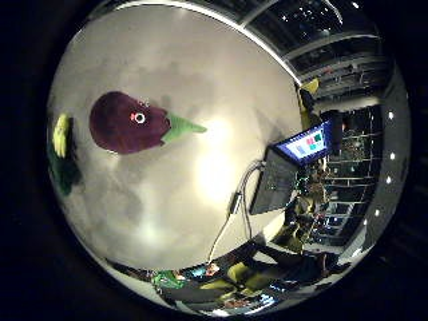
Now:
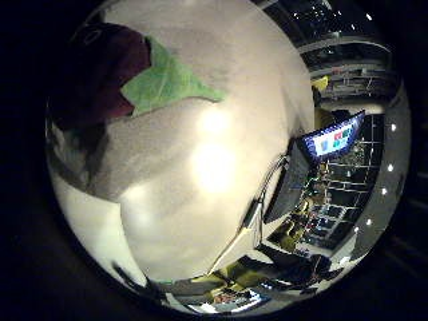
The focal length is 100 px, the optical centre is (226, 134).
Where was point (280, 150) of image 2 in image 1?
[256, 157]
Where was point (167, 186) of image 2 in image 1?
[179, 181]
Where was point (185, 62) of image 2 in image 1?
[183, 111]
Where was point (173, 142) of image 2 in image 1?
[181, 157]
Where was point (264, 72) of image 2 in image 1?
[238, 102]
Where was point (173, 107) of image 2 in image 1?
[180, 139]
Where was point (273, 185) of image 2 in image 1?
[253, 183]
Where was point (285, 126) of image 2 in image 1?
[260, 138]
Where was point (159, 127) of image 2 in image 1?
[174, 150]
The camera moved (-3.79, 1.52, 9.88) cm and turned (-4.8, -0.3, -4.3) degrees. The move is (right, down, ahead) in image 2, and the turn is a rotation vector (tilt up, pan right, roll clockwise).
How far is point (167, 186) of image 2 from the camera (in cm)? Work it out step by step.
Same point in image 1: (179, 181)
Lens distortion: too large to triangulate
Depth ≈ 9.4 cm
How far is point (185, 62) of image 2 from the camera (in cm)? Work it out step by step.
Same point in image 1: (183, 111)
Lens distortion: too large to triangulate
Depth ≈ 10.1 cm
